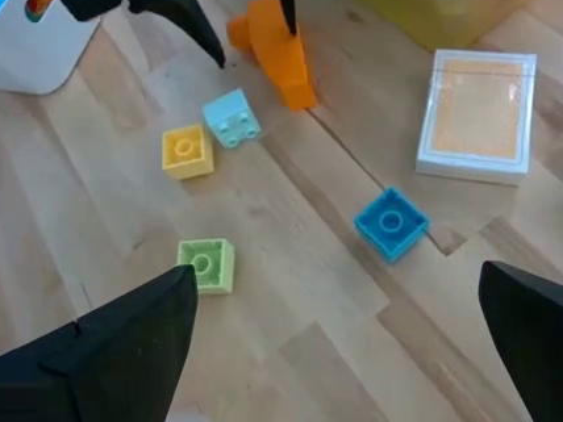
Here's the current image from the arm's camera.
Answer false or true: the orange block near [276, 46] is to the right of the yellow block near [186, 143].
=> True.
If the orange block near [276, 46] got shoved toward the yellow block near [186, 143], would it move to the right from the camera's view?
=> No.
